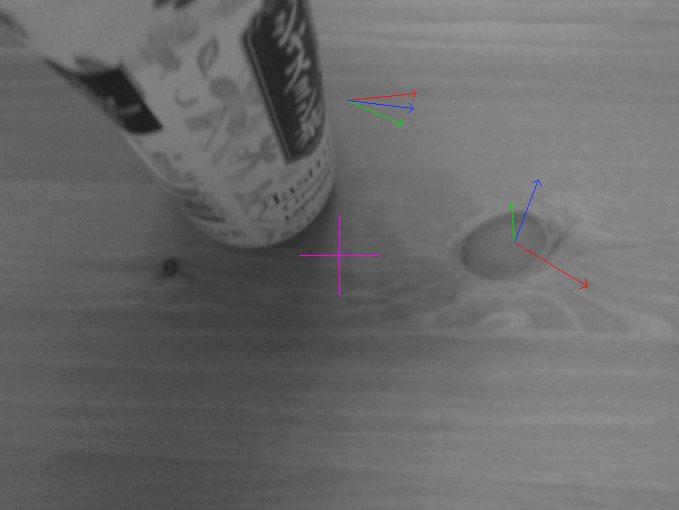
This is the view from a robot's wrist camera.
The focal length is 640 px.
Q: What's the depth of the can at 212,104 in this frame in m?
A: 0.124 m
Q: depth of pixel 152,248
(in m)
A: 0.220 m
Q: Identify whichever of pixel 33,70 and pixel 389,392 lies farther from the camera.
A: pixel 33,70
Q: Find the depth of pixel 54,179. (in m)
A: 0.229 m
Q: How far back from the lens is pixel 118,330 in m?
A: 0.215 m
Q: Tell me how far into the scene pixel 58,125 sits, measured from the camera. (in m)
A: 0.233 m
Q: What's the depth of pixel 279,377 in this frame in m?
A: 0.207 m
